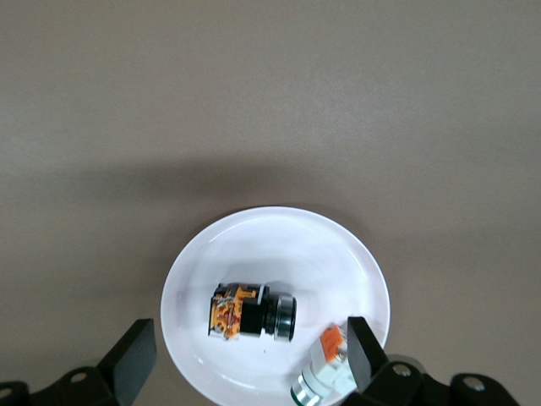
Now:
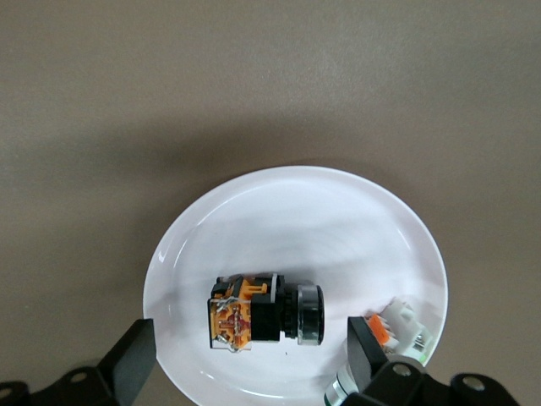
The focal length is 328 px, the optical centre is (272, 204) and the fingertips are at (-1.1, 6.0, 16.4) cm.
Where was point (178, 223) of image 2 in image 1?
[196, 240]
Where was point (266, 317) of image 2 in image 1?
[253, 315]
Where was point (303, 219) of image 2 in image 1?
[288, 246]
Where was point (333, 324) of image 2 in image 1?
[303, 331]
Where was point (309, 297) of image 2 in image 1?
[286, 304]
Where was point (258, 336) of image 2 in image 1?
[245, 329]
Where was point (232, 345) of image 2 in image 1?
[225, 335]
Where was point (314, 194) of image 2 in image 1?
[297, 229]
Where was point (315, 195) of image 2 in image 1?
[298, 230]
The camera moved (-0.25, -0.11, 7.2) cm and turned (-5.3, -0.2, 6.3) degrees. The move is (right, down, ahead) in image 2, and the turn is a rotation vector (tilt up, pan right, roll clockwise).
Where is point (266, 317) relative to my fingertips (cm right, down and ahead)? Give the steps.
In image 1: (253, 315)
Lens distortion: small
Corrected for the turn = (253, 315) rotated by (5.3, 0.2, -6.3) degrees = (265, 283)
Parallax in y = 283 − 317 = -34 px
Pixels from centre = 283 − 204 = 79 px
Depth = (focal length × move down − pixels from centre × move ahead) ÷ parallax = (328 × (-0.11) − 79 × 7.2) ÷ (-34) = (-36.08 − 568.8) ÷ (-34) = -604.88 ÷ (-34) = 17.8 cm
Right of the camera = (x − centre x) × depth ÷ focal length = (266 − 272) × 17.8 ÷ 328 = -0.3 cm
Down from the camera = (y − centre y) × depth ÷ focal length = (317 − 204) × 17.8 ÷ 328 = 6.1 cm
Offset = (right, down, depth) − fingertips = (-0.3, 6.1, 17.8) − (-1.1, 6.0, 16.4) = (0.8, 0.1, 1.4) cm
Is that point where the fingertips would close? maybe
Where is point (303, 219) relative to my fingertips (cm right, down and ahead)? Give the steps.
In image 1: (288, 246)
Lens distortion: small
Corrected for the turn = (288, 246) rotated by (5.3, 0.2, -6.3) degrees = (292, 213)
Parallax in x = 292 − 303 = -11 px
Pixels from centre = 292 − 272 = 20 px
Depth = (focal length × move right − pixels from centre × move ahead) ÷ parallax = (328 × (-0.25) − 20 × 7.2) ÷ (-11) = (-82 − 144) ÷ (-11) = -226 ÷ (-11) = 20.5 cm
Right of the camera = (x − centre x) × depth ÷ focal length = (303 − 272) × 20.5 ÷ 328 = 1.9 cm
Down from the camera = (y − centre y) × depth ÷ focal length = (219 − 204) × 20.5 ÷ 328 = 0.9 cm
Offset = (right, down, depth) − fingertips = (1.9, 0.9, 20.5) − (-1.1, 6.0, 16.4) = (3.0, -5.1, 4.1) cm
Is that point where the fingertips would close? no
